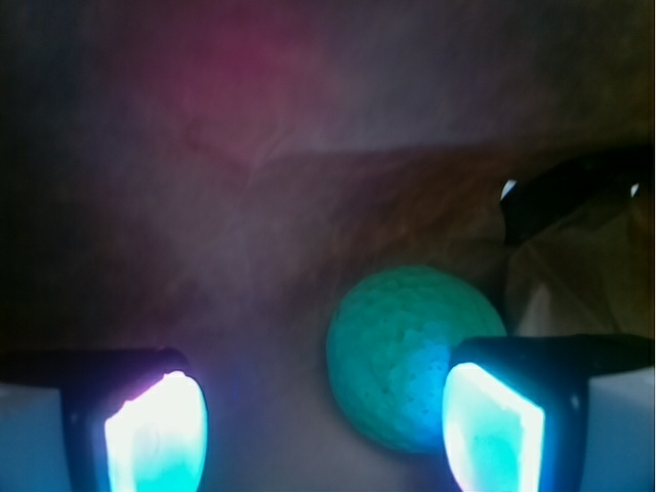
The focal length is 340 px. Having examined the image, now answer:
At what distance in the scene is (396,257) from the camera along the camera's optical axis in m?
0.105

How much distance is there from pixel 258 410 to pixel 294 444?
12mm

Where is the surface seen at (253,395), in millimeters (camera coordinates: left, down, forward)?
(15, 37, 86)

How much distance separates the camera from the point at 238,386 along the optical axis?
87 mm

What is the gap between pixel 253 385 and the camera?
87mm

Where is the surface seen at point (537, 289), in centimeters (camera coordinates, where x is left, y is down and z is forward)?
(-6.9, 1.2, 10.0)

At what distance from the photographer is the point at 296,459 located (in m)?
0.080

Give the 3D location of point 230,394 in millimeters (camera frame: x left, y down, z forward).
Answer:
(21, 37, 86)

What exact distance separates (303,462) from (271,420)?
1.3 cm

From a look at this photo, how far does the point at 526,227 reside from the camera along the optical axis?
0.105 metres

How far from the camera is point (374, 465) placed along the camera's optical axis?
82 mm

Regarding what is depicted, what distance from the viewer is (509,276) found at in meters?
0.103

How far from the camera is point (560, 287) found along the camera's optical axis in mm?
100

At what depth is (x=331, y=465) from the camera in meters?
0.081

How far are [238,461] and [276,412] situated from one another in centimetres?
1.4

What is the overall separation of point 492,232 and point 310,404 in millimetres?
78

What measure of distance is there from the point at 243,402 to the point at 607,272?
0.363 feet
